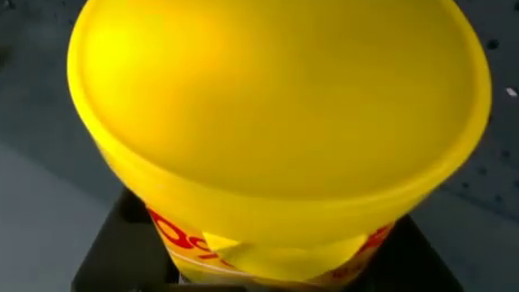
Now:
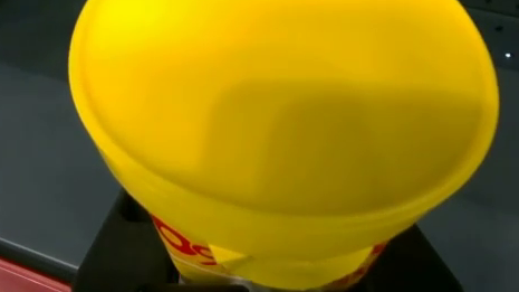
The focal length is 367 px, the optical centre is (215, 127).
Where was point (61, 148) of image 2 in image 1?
[4, 238]
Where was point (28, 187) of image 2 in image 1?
out of view
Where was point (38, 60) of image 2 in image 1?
[17, 132]
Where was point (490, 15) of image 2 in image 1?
[511, 163]
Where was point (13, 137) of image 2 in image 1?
out of view
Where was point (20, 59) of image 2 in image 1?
[2, 128]
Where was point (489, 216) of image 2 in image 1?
out of view
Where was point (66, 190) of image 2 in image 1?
out of view
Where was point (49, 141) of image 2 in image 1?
out of view
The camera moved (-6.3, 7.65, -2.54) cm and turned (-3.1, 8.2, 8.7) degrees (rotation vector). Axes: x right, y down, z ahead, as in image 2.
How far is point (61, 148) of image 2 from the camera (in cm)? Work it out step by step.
In image 1: (4, 238)
Lens distortion: small
With the camera's turn undone = (4, 238) rotated by (3.1, -8.2, -8.7) degrees = (-48, 263)
Shift in y = 263 − 148 = 115 px
Pixels from centre = 263 − 127 = 136 px
Depth = (focal length × move down − pixels from centre × move ahead) / shift = (367 × 7.65 − 136 × (-2.54)) / 115 = (2807.55 − (-345.44)) / 115 = 3152.99 / 115 = 27.4 cm
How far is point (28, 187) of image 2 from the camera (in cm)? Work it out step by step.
In image 1: out of view, so can't triangulate
Depth ≈ 25.3 cm
